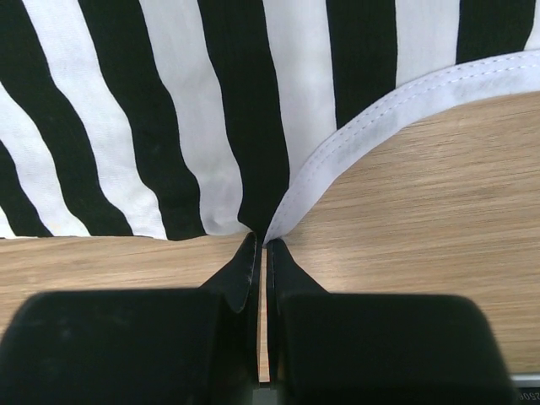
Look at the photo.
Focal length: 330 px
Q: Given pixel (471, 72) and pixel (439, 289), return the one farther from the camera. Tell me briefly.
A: pixel (439, 289)
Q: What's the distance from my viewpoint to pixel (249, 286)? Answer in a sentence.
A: The camera is 8.6 cm from pixel (249, 286).
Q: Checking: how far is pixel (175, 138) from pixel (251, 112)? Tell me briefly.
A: ~3.2 cm
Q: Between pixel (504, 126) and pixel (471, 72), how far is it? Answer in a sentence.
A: It's about 2.4 cm.
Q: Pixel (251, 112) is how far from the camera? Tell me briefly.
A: 11.9 cm from the camera.
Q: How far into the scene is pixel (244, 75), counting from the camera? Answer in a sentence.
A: It's roughly 11.2 cm from the lens.
